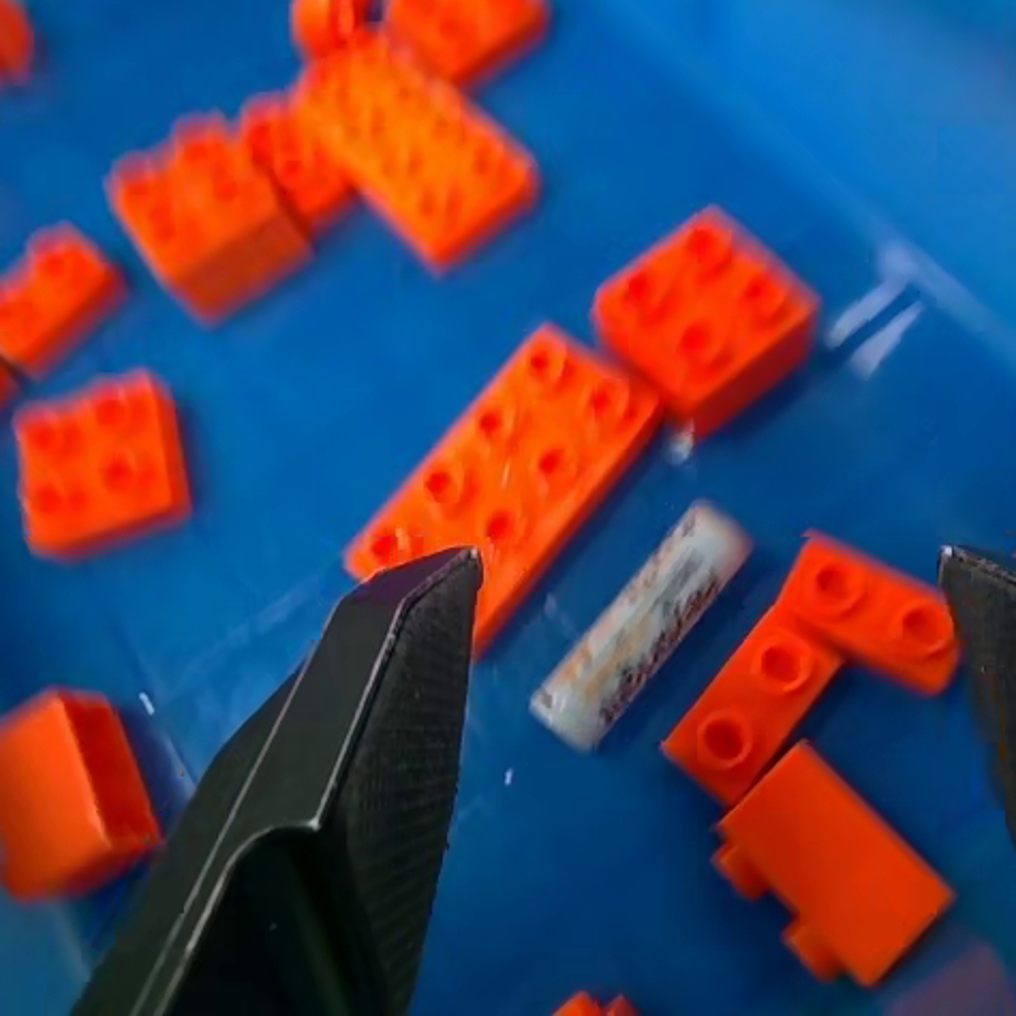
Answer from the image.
**Question:** how long is the silver battery
[cm]
**Answer:** 5.0

**Question:** distance the long orange brick at pixel x=508, y=480 and the silver battery
[cm]
**Answer:** 3.9

**Question:** Before I do anything, I need to know how wide the silver battery is. [cm]
**Answer:** 1.4

